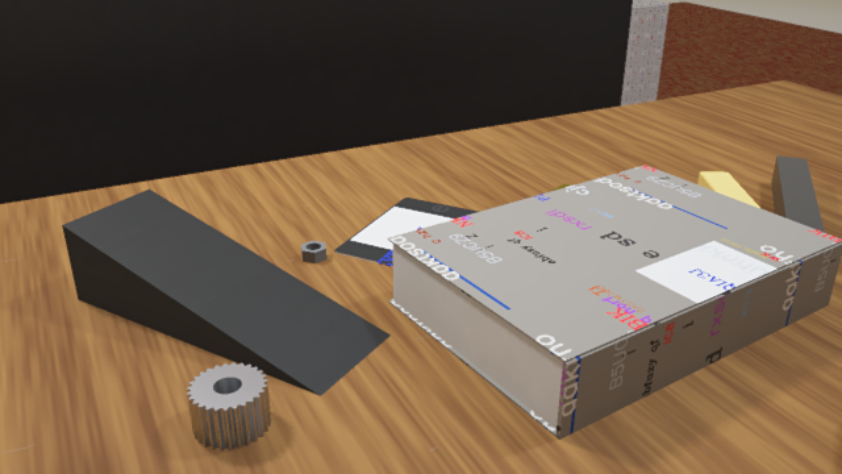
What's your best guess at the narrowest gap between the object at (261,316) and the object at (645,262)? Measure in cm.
1.5
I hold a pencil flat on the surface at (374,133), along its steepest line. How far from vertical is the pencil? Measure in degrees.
0
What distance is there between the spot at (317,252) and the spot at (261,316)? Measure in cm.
7.7
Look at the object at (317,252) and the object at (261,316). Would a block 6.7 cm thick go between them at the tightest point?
No.
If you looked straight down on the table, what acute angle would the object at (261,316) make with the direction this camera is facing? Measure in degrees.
59
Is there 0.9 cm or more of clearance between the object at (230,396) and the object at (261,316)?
Yes.
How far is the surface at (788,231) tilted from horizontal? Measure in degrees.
0
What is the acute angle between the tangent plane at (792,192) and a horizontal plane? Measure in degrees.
0
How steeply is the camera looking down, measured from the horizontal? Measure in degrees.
26
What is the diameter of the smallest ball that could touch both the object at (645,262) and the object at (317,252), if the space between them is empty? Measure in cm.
5.6
